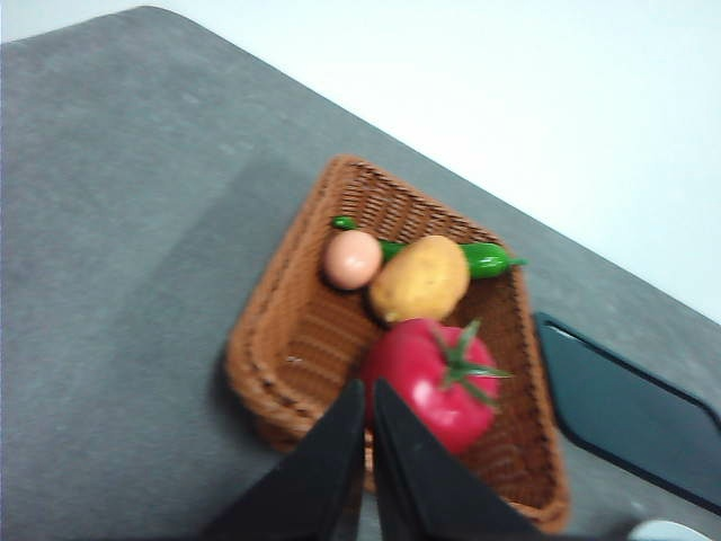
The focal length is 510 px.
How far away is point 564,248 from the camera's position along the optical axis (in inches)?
30.10

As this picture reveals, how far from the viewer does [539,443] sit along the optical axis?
300 mm

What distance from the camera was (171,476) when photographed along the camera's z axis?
23.9 cm

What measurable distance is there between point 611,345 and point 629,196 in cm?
28.3

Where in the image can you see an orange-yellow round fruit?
[420, 278]

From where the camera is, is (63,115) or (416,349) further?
(63,115)

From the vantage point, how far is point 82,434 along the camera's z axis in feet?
0.76

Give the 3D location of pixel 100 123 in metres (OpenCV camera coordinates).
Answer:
(-0.212, -0.117, 0.407)

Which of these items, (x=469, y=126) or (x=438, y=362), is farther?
(x=469, y=126)

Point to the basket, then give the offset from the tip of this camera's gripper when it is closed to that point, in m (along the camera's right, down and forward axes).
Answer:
[293, 338], offset (-0.049, 0.014, 0.204)

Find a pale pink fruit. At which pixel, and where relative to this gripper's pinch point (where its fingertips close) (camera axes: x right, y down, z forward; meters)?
[352,259], offset (-0.013, -0.038, 0.241)

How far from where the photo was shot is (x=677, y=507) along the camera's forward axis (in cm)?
43.2

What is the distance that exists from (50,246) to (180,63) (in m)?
0.34

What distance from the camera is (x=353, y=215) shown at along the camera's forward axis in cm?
46.3

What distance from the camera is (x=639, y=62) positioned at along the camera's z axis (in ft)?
2.16

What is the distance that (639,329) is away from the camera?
67.5 centimetres

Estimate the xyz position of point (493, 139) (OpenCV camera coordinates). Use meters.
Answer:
(0.178, -0.189, 0.732)

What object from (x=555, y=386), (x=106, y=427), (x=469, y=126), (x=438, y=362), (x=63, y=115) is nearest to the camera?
(x=106, y=427)

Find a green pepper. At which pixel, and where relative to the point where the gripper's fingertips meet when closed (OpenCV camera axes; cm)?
[484, 259], offset (9.8, -3.9, 31.3)

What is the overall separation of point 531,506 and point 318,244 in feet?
0.69
